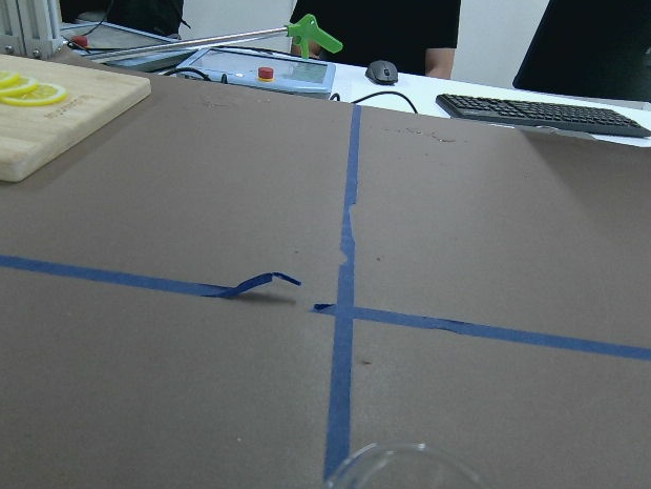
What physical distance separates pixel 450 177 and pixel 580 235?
0.403 ft

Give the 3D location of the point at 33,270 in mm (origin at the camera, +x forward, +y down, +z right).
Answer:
(269, 15, -163)

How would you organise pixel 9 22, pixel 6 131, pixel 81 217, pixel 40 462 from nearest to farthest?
pixel 40 462 → pixel 81 217 → pixel 6 131 → pixel 9 22

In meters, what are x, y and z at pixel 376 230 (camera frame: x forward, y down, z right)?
(0.358, -0.010, 0.038)

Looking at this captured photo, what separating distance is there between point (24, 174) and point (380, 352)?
11.11 inches

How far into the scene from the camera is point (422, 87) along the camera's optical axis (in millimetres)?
1148

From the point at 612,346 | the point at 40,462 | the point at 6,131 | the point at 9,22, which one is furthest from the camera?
the point at 9,22

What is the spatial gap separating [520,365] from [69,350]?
22.6 centimetres

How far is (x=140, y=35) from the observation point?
1078 mm

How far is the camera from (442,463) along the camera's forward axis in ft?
0.67

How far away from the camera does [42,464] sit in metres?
0.18

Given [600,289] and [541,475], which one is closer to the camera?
[541,475]

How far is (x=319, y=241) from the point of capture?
13.20 inches

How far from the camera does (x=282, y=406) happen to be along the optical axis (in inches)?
8.50

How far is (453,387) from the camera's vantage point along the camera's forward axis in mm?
240

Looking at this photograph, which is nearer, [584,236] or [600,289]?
[600,289]

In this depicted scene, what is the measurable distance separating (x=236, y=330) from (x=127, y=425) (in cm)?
7.0

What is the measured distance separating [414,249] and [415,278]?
34 mm

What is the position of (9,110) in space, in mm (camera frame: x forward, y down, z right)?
(405, -112, -265)

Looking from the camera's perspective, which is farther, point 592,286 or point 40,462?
point 592,286

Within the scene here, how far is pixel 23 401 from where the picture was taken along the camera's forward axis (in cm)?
20.0

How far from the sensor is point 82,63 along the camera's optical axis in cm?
57.8

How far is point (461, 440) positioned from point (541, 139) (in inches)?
19.28
